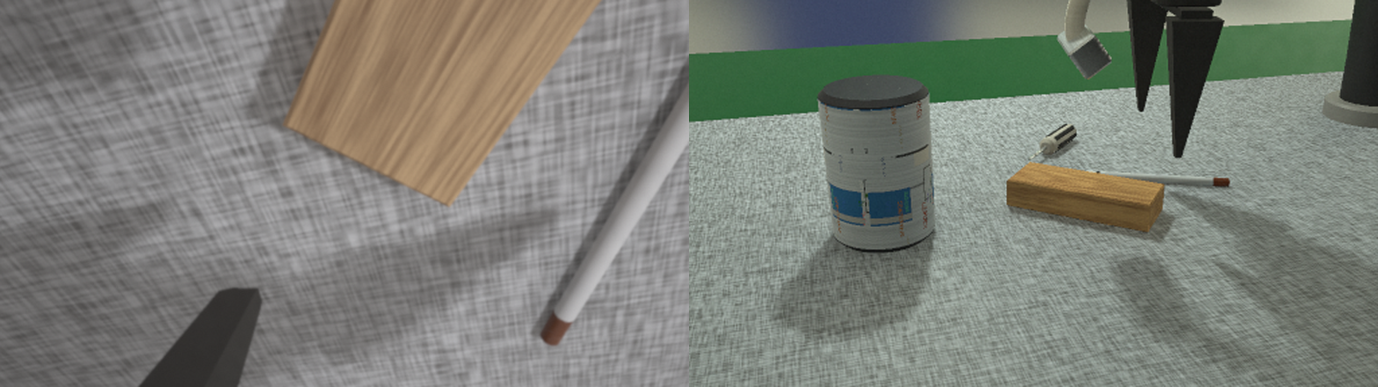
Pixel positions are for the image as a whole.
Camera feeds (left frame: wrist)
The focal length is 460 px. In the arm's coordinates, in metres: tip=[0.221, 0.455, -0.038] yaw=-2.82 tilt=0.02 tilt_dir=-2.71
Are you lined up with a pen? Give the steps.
Pen: at (673, 139)
Going straight down, the gripper lands at: (494, 148)
Offset right in the picture ≈ 0.046 m
Offset up in the picture ≈ 0.007 m
Picture right, in the arm's axes = (cos(yaw), sin(yaw)) = (cos(-2.82), sin(-2.82)) = (-0.949, -0.316)
Picture up, in the arm's axes = (-sin(yaw), cos(yaw)) = (0.316, -0.949)
Move = offset right × picture right + offset up × picture up = 0.046 × (-0.949, -0.316) + 0.007 × (0.316, -0.949) = (-0.041, -0.021) m
New position = tip + move = (0.221, 0.455) + (-0.041, -0.021) = (0.180, 0.434) m
Length of the move = √((-0.041)² + (-0.021)²) = 0.046 m
Lined up (within 0.02 m)? 0.046 ≥ 0.02, so no
